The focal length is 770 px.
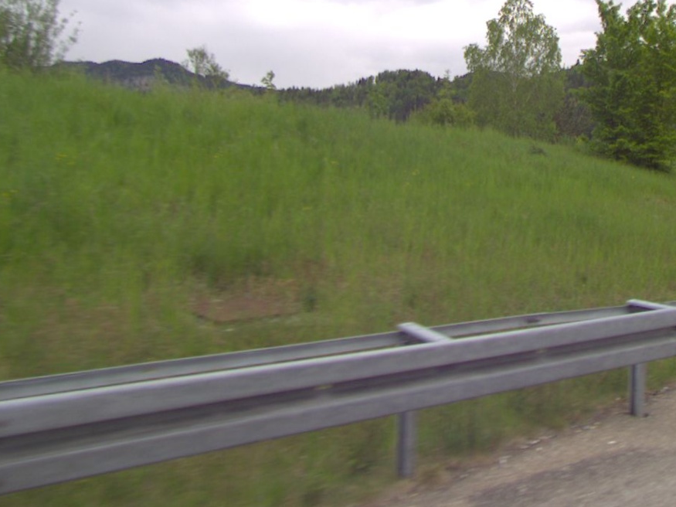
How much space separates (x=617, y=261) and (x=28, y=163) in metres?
7.09

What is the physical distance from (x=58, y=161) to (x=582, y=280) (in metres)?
6.02

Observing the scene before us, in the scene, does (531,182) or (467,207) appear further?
(531,182)

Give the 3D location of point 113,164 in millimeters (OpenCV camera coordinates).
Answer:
(-2629, -1034, 9360)

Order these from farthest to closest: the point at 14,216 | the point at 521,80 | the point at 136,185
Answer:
the point at 521,80
the point at 136,185
the point at 14,216

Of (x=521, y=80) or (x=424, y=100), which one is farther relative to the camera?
(x=521, y=80)

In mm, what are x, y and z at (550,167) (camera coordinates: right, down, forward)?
(5063, -1962, 17705)

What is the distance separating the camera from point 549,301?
7947 millimetres

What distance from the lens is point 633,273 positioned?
30.3 ft

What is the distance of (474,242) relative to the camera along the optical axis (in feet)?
30.1

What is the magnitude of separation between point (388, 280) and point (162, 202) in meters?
2.45

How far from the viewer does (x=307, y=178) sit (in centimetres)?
1067

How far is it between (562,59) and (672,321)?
3242 cm

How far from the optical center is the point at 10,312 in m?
5.44

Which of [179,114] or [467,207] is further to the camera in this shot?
[179,114]

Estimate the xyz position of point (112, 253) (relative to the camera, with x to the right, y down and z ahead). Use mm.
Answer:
(-1952, -13, 7006)

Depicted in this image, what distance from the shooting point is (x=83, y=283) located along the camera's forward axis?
647 centimetres

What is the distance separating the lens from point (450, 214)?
10.2m

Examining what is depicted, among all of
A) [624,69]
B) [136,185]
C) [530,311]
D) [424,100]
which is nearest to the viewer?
[530,311]

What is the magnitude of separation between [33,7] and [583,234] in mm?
15217

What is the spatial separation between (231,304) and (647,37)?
24.1 meters

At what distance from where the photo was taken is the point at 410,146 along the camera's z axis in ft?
50.2

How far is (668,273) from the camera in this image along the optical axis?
9.62 m
